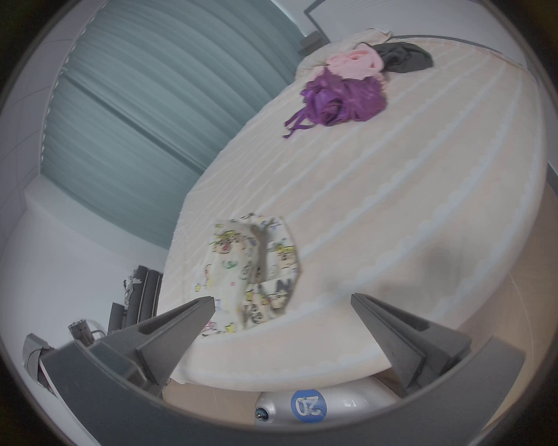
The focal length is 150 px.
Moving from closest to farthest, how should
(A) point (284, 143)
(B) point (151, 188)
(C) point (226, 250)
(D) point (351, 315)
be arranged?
(D) point (351, 315)
(C) point (226, 250)
(A) point (284, 143)
(B) point (151, 188)

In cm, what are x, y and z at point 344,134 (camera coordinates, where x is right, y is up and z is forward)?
(14.0, 19.0, 27.6)

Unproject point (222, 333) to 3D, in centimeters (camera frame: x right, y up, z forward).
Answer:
(-11.0, -21.4, 24.4)

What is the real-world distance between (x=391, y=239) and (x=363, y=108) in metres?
0.274

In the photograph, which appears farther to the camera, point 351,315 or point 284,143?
point 284,143

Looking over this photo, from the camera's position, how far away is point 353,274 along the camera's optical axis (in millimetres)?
161

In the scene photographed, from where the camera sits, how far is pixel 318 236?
0.218 metres

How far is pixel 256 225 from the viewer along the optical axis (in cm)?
29.7

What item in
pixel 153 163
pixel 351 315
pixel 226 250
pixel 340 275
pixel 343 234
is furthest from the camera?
pixel 153 163

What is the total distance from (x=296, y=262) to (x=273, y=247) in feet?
0.173

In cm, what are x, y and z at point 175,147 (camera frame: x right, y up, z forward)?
(-105.4, 77.7, 125.0)

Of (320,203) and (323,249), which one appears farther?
(320,203)

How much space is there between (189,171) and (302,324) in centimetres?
179.3

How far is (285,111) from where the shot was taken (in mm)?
602

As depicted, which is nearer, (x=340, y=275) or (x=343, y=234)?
(x=340, y=275)

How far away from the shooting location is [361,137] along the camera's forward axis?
0.798ft

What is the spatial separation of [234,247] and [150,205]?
2077mm

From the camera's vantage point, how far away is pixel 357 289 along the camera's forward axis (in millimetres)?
150

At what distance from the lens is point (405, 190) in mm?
156

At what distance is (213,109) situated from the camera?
112.9 cm

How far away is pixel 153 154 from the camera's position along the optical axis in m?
1.204

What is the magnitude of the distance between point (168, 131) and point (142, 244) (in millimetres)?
1740

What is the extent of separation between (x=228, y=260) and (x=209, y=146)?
1.555 metres
